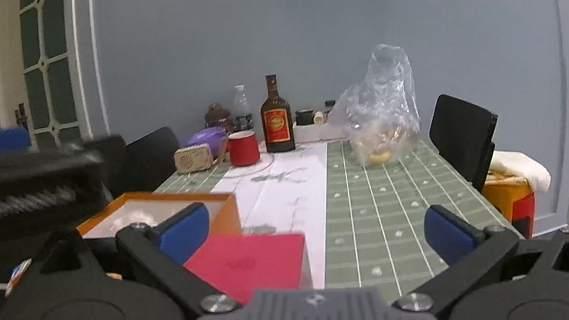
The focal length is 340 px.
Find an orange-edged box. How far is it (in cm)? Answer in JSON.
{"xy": [149, 208], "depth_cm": 50.2}
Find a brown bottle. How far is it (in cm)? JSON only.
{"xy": [276, 119], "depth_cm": 107.1}
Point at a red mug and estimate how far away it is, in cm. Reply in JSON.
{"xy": [244, 151], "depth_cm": 97.3}
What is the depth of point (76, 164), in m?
0.091
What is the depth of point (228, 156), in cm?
104.4
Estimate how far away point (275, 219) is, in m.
0.632
